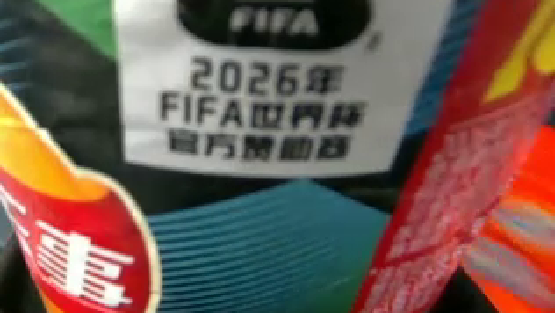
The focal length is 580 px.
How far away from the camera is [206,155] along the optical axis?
4.8 cm

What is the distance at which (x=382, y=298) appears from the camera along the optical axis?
2.57 inches

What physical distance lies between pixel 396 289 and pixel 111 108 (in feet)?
0.12

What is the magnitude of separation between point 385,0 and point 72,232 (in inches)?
1.42

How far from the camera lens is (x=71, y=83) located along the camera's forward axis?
0.145ft

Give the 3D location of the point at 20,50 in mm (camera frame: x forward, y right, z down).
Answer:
(43, -20, -9)

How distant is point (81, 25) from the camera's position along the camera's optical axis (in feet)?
0.14

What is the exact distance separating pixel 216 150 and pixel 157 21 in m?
0.01

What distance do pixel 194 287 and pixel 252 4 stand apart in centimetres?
3.1

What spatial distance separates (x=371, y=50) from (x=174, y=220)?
23 millimetres

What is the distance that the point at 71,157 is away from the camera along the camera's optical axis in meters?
0.05

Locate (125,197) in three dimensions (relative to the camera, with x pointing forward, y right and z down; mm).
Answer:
(51, -14, 4)

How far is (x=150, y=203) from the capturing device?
0.169 feet

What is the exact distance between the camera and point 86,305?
6.2 centimetres

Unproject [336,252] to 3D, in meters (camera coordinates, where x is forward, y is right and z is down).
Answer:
(0.058, 0.005, 0.009)

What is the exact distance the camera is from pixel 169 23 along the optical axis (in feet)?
0.13

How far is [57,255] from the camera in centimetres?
5.9
